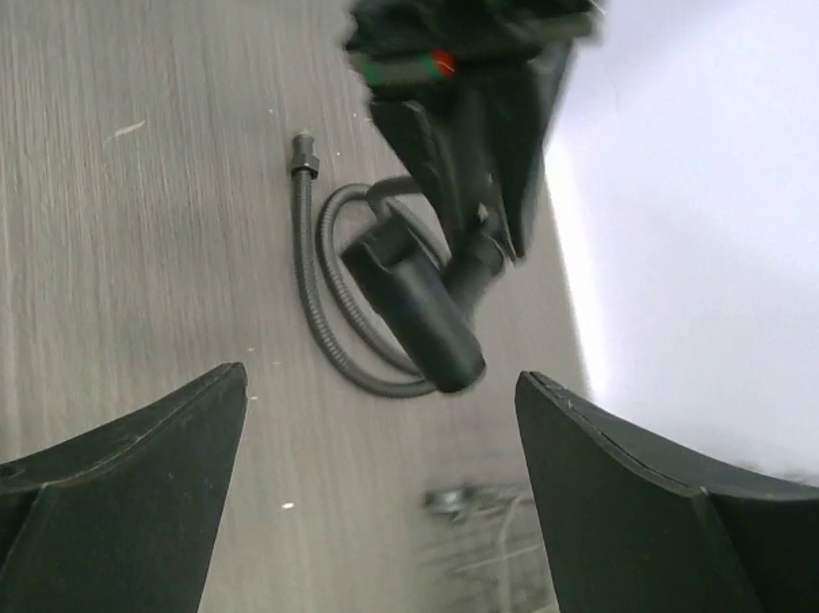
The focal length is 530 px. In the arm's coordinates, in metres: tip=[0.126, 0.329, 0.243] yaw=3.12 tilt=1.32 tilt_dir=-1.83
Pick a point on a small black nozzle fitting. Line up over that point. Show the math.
Small black nozzle fitting: pixel (302, 160)
Where the gripper would land: (117, 442)
Offset right in the picture ≈ 0.093 m
Offset up in the picture ≈ 0.228 m
Picture right, in the arm's axes = (cos(yaw), sin(yaw)) = (cos(3.12), sin(3.12)) = (-1.000, 0.022)
Picture up, in the arm's axes = (-sin(yaw), cos(yaw)) = (-0.022, -1.000)
Move = offset right * picture right + offset up * picture up = 0.093 * (-1.000, 0.022) + 0.228 * (-0.022, -1.000) = (-0.098, -0.226) m
Target = tip + move = (0.126, 0.329) + (-0.098, -0.226) = (0.028, 0.103) m
Length of the move = sqrt((-0.098)^2 + (-0.226)^2) = 0.246 m
Lined up to begin with (within 0.02 m)? 0.246 >= 0.02, so no
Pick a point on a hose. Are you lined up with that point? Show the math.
Hose: pixel (312, 244)
Where the gripper would land: (117, 442)
Offset right in the picture ≈ 0.113 m
Offset up in the picture ≈ 0.163 m
Picture right, in the arm's axes = (cos(yaw), sin(yaw)) = (cos(3.12), sin(3.12)) = (-1.000, 0.022)
Picture up, in the arm's axes = (-sin(yaw), cos(yaw)) = (-0.022, -1.000)
Move = offset right * picture right + offset up * picture up = 0.113 * (-1.000, 0.022) + 0.163 * (-0.022, -1.000) = (-0.117, -0.161) m
Target = tip + move = (0.126, 0.329) + (-0.117, -0.161) = (0.009, 0.168) m
Length of the move = sqrt((-0.117)^2 + (-0.161)^2) = 0.199 m
Lined up (within 0.02 m)? 0.199 >= 0.02, so no
